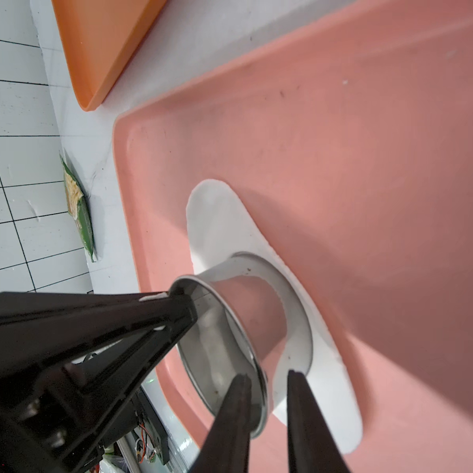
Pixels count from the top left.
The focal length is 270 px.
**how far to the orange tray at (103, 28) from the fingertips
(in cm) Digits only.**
28.7

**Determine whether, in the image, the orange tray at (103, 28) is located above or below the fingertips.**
above

